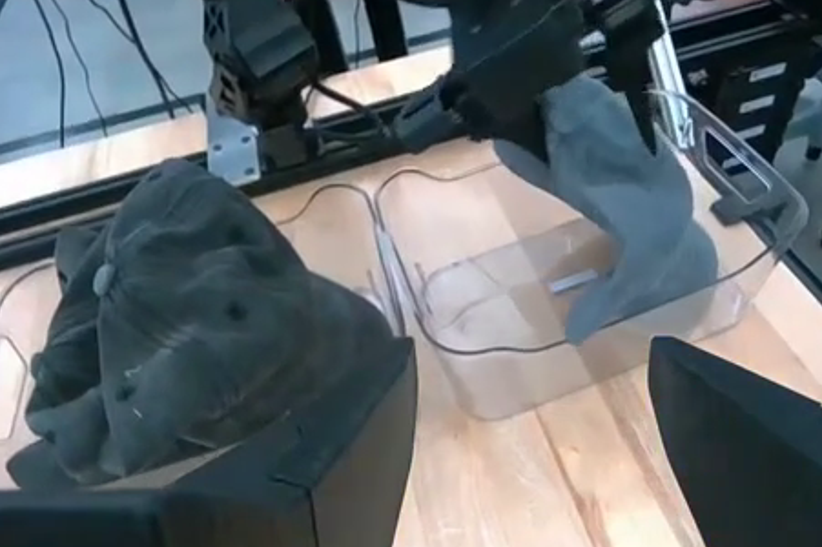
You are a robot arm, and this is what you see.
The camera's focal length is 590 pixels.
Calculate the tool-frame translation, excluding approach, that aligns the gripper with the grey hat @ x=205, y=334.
146 mm to the left; 85 mm down
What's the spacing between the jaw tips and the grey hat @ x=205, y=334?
239 mm
